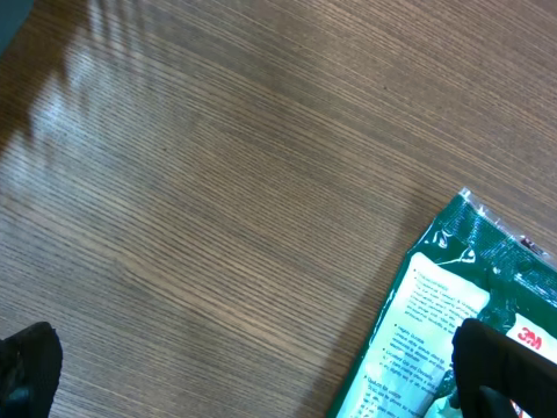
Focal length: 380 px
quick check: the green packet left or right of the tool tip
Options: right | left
right
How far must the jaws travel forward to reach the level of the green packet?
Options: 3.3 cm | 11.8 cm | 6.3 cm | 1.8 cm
11.8 cm
